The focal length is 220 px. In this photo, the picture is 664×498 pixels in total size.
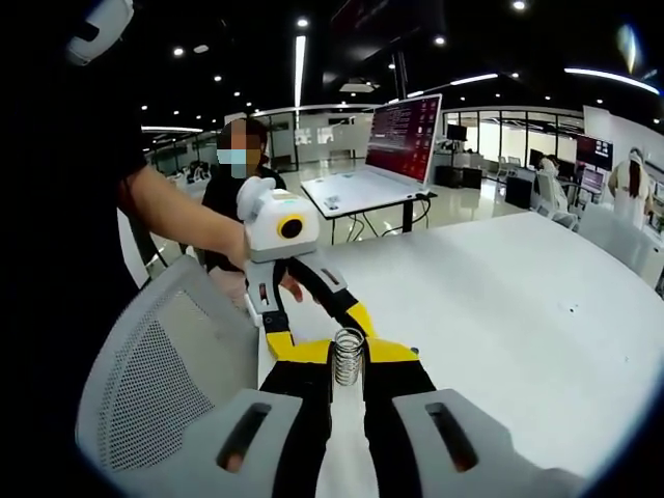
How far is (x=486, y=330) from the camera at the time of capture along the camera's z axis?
0.28m

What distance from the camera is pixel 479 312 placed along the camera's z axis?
0.32m

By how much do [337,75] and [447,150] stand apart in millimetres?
3036

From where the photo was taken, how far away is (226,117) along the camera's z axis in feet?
14.63

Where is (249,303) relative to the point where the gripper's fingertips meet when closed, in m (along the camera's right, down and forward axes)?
(-0.090, -0.007, 0.064)

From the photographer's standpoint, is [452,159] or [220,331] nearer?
[220,331]

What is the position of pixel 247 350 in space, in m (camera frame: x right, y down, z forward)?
(-0.143, 0.161, 0.288)

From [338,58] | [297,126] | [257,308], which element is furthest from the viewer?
[297,126]

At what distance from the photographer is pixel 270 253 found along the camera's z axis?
0.21 m

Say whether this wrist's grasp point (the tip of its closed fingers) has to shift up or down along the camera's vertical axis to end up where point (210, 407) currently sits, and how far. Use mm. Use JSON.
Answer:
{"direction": "down", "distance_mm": 124}

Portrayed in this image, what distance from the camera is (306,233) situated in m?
0.22

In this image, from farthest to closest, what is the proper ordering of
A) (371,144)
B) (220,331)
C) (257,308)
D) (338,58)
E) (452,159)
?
(452,159)
(338,58)
(371,144)
(220,331)
(257,308)

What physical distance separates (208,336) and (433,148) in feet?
1.80

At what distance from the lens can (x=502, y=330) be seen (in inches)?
10.80

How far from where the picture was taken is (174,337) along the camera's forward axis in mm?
182

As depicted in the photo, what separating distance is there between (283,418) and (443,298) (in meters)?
0.39

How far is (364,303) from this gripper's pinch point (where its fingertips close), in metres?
0.27

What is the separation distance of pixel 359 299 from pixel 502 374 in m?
0.28

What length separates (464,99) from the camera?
4.45 meters

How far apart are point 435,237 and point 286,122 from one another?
223.90 inches

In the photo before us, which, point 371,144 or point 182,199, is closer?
point 182,199

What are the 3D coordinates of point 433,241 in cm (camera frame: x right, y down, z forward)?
(26.0, -1.1, 58.6)

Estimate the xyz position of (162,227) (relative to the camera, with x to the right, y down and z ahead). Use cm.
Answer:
(-27.1, -2.6, 25.2)

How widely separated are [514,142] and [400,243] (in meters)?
5.99

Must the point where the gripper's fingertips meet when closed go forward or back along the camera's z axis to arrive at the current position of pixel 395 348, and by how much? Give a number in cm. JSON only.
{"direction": "back", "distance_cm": 3.1}

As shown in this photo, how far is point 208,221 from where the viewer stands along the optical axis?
10.58 inches

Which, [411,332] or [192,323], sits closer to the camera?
[192,323]
